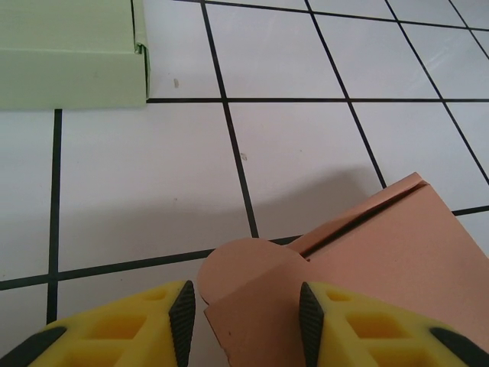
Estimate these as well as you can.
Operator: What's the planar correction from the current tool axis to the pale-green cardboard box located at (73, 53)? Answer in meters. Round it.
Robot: left 0.08 m, then up 0.06 m
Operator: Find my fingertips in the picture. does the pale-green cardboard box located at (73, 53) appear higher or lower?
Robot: higher
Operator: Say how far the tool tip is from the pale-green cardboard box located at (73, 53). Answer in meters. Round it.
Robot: 0.14 m
